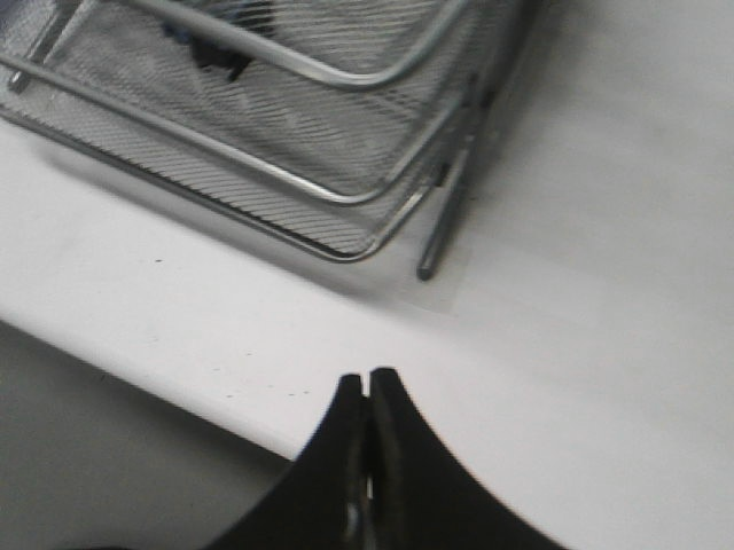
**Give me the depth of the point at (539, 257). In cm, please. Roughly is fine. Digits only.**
33

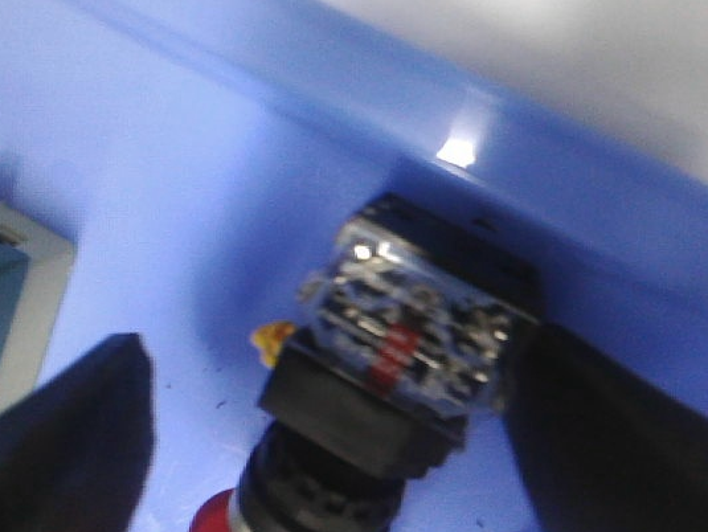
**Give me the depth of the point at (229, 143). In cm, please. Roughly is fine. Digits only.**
13

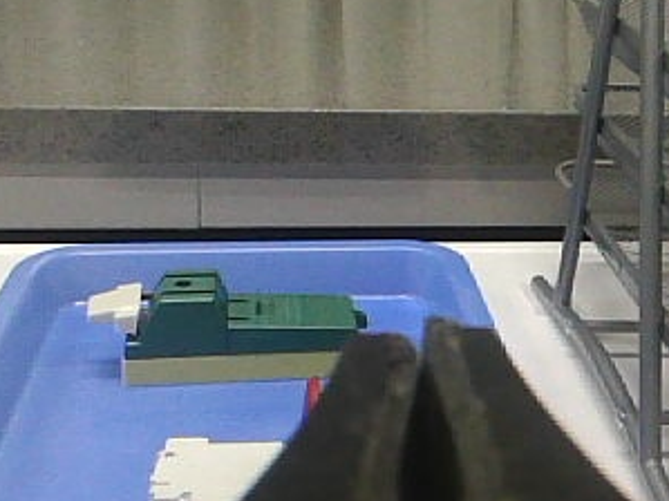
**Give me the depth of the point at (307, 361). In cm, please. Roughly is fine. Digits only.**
58

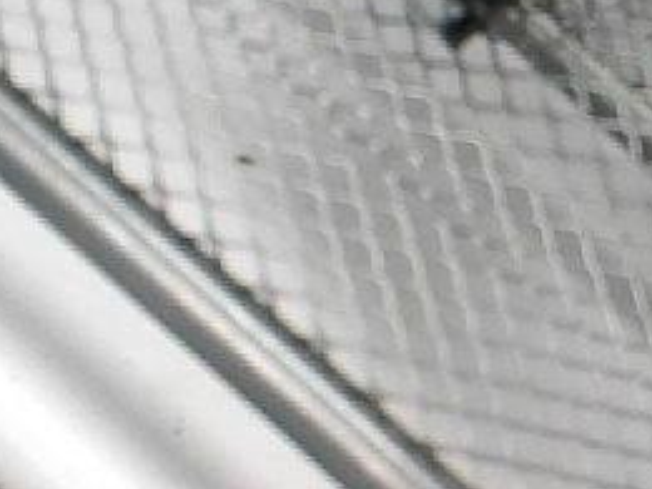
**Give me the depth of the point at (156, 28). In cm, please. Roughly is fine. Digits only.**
22

